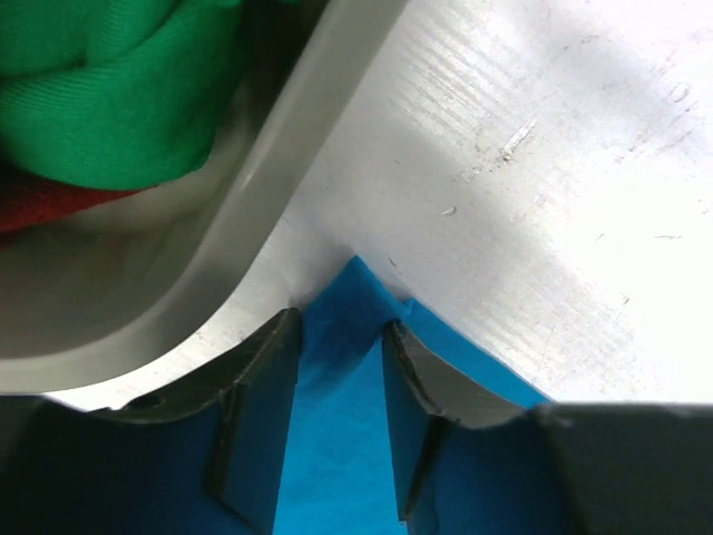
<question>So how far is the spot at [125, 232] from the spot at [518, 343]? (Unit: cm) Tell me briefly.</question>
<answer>Straight line: 13.3 cm.</answer>
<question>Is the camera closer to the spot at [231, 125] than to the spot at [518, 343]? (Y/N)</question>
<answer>Y.</answer>
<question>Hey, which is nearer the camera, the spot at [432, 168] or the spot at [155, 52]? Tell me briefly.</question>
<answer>The spot at [155, 52], by the look of it.</answer>
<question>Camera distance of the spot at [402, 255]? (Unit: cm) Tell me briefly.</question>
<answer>About 14.1 cm from the camera.</answer>
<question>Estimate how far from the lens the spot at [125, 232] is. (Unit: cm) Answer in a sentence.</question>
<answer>I'd say 12.5 cm.</answer>
